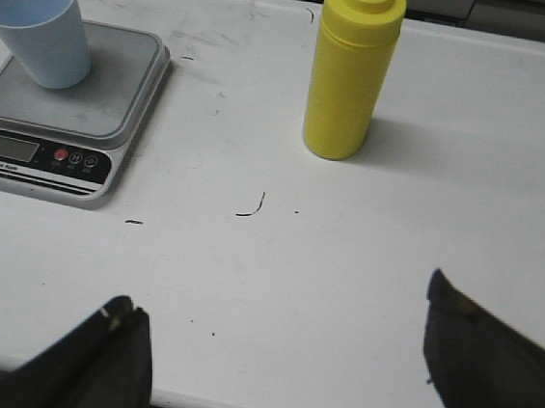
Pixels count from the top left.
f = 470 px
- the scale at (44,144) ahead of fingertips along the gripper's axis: 32.8 cm.
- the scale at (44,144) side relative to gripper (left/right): Left.
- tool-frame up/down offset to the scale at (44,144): 3.8 cm down.
